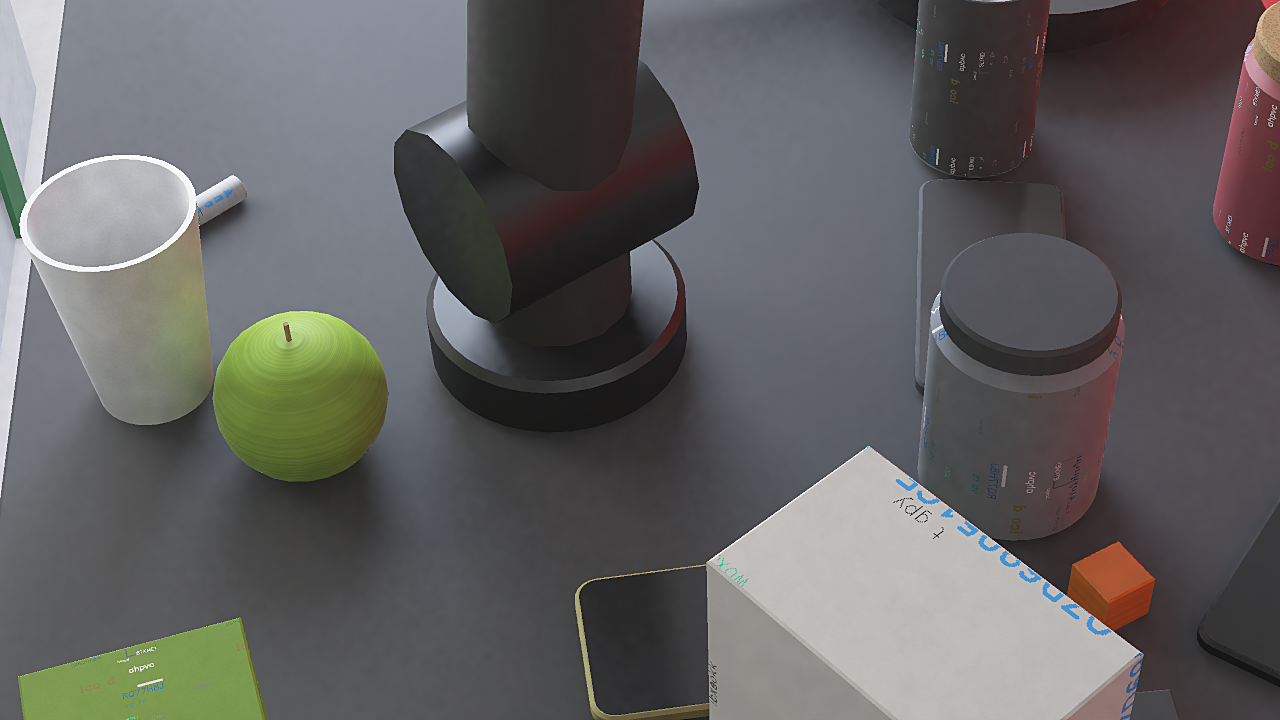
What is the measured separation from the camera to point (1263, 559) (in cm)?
95.0

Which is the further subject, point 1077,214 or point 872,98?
point 872,98

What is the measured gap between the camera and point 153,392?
102.3cm

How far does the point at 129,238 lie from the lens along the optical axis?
1.03 m

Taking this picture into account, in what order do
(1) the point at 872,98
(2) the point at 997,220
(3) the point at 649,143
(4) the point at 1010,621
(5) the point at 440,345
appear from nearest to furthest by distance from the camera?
(4) the point at 1010,621 → (3) the point at 649,143 → (5) the point at 440,345 → (2) the point at 997,220 → (1) the point at 872,98

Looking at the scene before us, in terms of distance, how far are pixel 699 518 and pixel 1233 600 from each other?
0.783ft

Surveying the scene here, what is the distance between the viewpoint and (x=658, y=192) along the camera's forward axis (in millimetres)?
974

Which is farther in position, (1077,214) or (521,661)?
(1077,214)

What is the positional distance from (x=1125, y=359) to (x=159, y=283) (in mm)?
461

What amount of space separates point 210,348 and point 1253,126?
51.7 centimetres

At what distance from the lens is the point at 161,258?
3.160 feet

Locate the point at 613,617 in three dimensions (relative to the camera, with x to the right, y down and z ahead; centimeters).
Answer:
(-1.2, 11.2, 94.0)

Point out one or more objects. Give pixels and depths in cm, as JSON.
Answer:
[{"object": "cup", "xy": [133, 302], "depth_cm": 97.2}, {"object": "jar", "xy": [1020, 384], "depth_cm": 89.8}]

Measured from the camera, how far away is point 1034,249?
0.93m

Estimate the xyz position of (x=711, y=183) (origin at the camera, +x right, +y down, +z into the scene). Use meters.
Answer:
(0.038, -0.094, 1.152)

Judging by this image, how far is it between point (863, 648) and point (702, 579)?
398 mm

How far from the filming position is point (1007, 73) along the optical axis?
1.09 metres

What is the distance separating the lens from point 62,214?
1.01 metres
